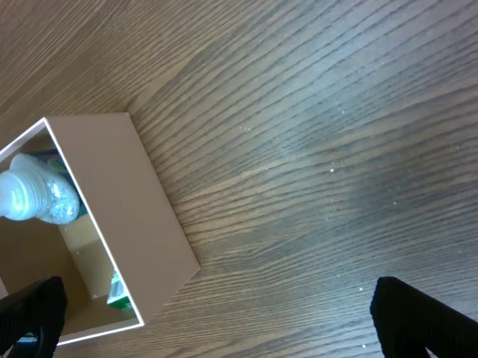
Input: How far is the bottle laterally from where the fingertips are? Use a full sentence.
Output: The left/right gap between the gripper fingers and the bottle measures 0.15 m to the left.
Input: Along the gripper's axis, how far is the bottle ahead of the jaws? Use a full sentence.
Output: The gripper's remaining advance to be level with the bottle is 0.15 m.
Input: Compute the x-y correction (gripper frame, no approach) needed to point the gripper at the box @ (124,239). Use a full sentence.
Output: To center the box @ (124,239) on the tool axis, the gripper moves 0.08 m to the left and 0.09 m down.
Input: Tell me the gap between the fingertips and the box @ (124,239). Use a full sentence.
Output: The distance separating the box from the fingertips is 0.19 m.
